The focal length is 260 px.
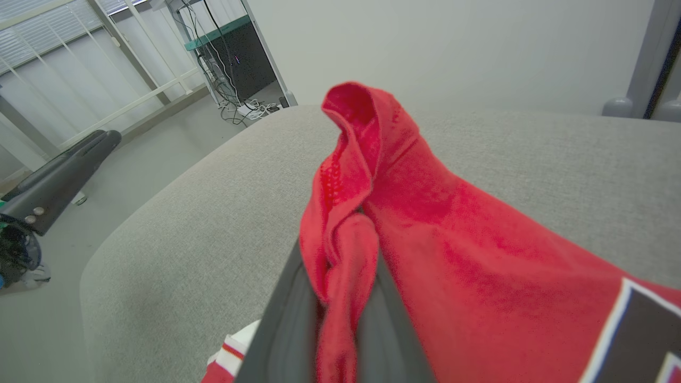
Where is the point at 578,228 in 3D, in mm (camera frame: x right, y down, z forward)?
(160, 27, 167)

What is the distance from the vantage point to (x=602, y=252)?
0.150 metres

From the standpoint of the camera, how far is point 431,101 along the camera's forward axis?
68.1cm

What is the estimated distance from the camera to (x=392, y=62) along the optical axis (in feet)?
2.240

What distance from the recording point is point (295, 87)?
1045 millimetres

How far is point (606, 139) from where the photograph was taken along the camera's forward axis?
0.743 feet

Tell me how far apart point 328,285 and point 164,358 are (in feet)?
0.732

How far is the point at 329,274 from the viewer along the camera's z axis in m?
0.073

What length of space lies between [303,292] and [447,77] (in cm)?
67.5

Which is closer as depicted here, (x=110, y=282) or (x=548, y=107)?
(x=110, y=282)

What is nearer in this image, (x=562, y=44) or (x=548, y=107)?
(x=562, y=44)

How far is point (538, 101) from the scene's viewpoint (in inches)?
20.44

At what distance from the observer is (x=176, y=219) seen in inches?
13.56

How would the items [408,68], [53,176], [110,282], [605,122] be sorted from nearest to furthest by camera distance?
[53,176]
[605,122]
[110,282]
[408,68]

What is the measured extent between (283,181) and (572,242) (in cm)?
27.6

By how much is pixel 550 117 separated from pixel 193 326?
414 millimetres

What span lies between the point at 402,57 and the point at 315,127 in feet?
1.227

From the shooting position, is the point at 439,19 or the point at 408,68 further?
the point at 408,68

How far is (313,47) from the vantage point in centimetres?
83.6

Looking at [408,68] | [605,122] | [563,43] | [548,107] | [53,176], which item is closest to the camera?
[53,176]

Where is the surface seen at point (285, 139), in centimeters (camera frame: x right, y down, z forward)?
(-8.9, -8.2, 43.6)

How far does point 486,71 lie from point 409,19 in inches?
8.15

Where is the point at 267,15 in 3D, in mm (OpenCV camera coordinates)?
(-241, -588, 880)
